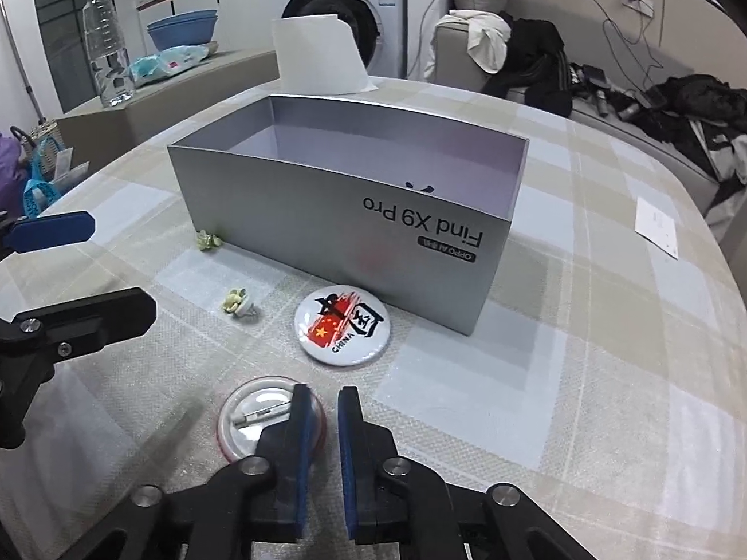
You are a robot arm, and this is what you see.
Size comparison in the real world: which is bigger, the grey box seen at (301, 182) or the round sticker badge seen at (342, 324)? -> The grey box.
Vertically in the image, from the round sticker badge seen at (342, 324) to the grey box seen at (301, 182): up or down? -> Up.
